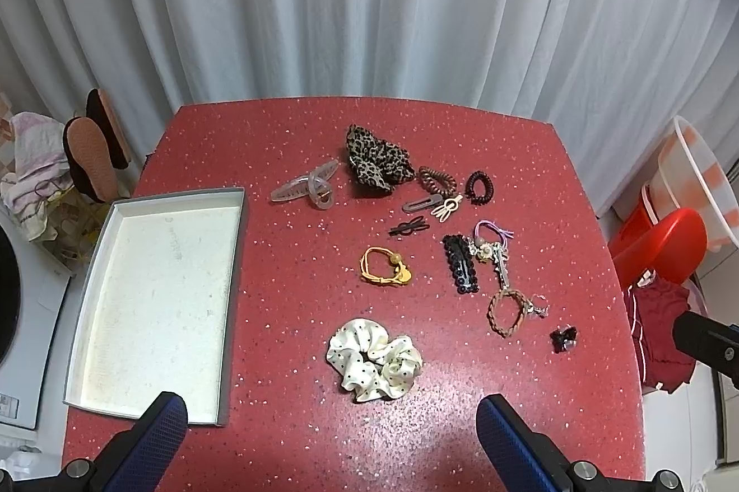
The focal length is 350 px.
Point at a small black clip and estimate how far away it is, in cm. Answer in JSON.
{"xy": [564, 340], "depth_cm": 34.1}
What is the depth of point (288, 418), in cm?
33.4
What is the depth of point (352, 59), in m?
0.639
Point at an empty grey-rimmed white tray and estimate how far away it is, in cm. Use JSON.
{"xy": [158, 305], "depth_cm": 38.5}
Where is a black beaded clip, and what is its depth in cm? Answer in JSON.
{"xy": [460, 265], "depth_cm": 39.4}
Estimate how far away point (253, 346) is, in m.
0.367
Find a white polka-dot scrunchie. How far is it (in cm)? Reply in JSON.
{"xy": [374, 360], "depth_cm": 34.1}
